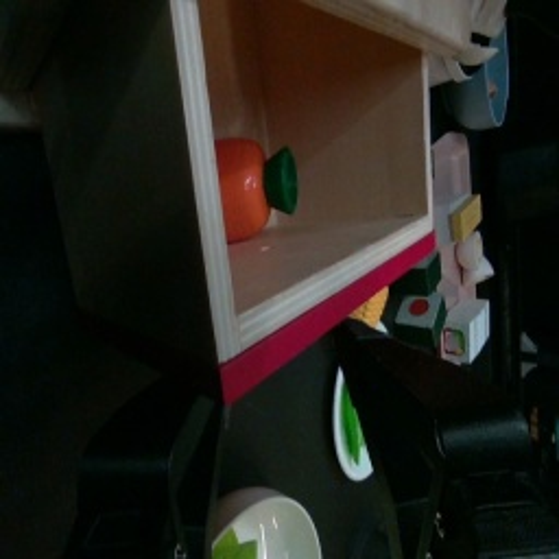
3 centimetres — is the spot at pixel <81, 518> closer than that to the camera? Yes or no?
No.
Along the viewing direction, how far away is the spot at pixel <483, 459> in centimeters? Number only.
7.3
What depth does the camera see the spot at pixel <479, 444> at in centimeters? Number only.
7.3
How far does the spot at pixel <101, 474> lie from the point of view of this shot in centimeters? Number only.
6.8
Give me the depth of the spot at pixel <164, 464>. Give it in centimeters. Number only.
6.8
